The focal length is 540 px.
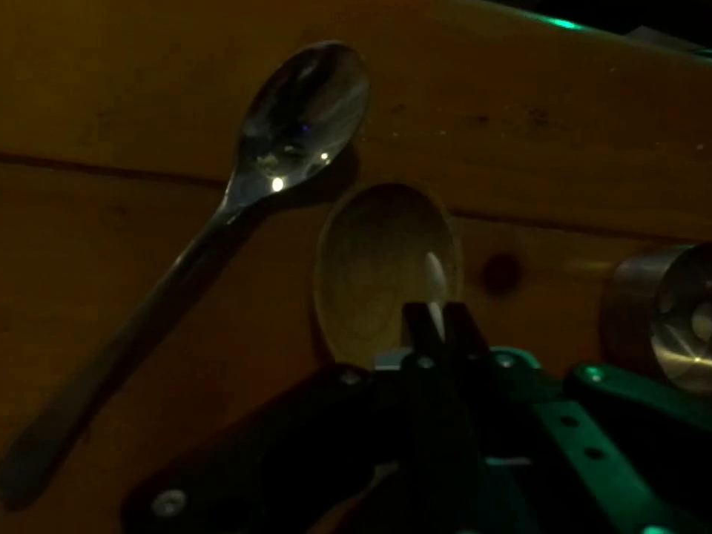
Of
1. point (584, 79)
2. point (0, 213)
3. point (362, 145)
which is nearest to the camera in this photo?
point (0, 213)

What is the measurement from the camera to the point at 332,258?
182 mm

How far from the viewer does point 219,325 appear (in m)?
0.181

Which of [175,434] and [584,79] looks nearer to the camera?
[175,434]

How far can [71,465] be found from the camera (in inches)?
6.63

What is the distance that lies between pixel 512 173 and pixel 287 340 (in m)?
0.108

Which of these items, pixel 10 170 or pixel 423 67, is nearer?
pixel 10 170

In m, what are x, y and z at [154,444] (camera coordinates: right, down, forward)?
(-0.066, 0.058, 0.176)

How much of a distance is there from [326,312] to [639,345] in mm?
126

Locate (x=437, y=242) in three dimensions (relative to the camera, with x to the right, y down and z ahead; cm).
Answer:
(2.8, -0.8, 19.0)

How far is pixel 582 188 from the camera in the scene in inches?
8.76

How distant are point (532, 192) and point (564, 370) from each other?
73 millimetres

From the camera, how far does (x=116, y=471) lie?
0.173 m

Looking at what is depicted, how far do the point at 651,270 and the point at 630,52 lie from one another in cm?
9.1

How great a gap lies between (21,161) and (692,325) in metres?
0.250

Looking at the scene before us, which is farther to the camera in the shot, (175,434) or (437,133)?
(437,133)

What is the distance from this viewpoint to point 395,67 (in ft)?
0.652

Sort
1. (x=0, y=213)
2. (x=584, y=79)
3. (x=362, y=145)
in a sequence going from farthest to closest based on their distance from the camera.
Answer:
(x=584, y=79)
(x=362, y=145)
(x=0, y=213)

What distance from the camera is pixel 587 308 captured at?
0.224 m

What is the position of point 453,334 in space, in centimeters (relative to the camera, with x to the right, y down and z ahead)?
(2.6, 1.9, 14.9)

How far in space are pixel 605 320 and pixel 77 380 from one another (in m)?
0.198

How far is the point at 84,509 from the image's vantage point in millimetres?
170

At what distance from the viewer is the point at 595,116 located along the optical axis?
224mm
